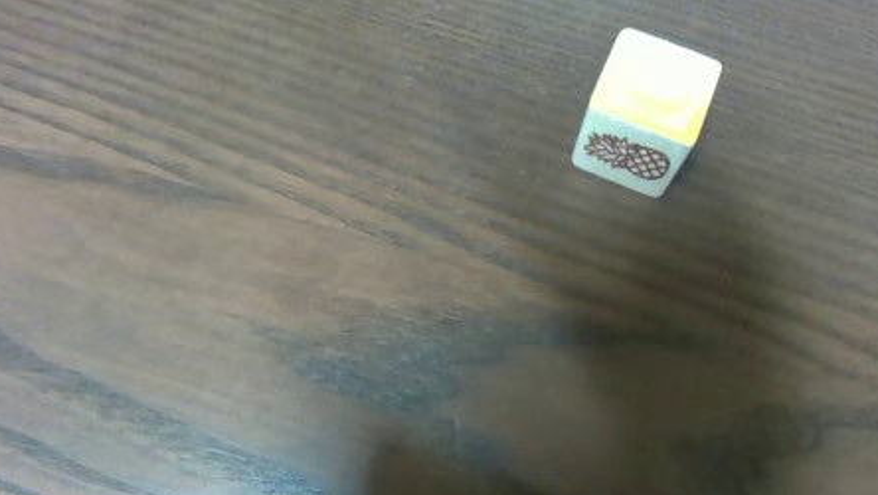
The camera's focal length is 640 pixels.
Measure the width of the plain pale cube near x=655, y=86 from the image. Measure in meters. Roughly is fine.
About 0.03 meters.
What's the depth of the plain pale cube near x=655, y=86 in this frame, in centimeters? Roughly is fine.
About 17 centimeters.
